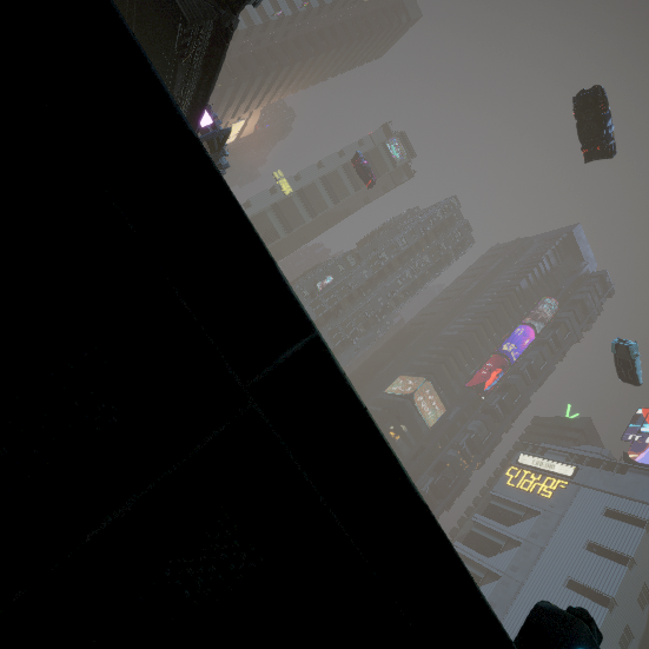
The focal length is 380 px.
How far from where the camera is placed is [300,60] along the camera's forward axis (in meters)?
67.1

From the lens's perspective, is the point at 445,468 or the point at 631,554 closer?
the point at 631,554

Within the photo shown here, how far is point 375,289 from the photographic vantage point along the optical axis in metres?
73.5

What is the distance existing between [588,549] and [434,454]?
87.2ft

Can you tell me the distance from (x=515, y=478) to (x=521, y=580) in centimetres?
1797

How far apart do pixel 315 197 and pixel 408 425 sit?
47.2 m

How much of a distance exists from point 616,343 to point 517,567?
130 feet

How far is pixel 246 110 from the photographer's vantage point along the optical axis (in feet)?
240

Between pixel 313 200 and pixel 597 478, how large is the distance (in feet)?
212

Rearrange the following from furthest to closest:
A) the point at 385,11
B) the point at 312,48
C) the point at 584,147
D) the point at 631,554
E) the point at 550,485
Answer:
the point at 385,11, the point at 312,48, the point at 550,485, the point at 631,554, the point at 584,147

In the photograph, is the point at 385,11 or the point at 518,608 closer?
the point at 518,608

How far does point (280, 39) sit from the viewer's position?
213ft

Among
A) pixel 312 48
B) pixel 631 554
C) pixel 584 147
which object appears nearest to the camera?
pixel 584 147

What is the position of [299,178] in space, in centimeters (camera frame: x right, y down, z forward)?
(-481, -2761, 7188)

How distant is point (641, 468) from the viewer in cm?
5717

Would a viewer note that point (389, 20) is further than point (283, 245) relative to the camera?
Yes

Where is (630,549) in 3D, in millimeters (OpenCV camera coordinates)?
(38639, 28537, 49034)

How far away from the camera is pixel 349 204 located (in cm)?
7677

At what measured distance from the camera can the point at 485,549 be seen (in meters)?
59.1

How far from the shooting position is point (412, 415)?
75.2 meters

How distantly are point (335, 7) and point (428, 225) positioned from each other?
41.6 metres

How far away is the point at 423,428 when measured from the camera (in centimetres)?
7645

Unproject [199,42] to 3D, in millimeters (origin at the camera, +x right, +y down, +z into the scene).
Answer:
(-3703, -8295, 11119)
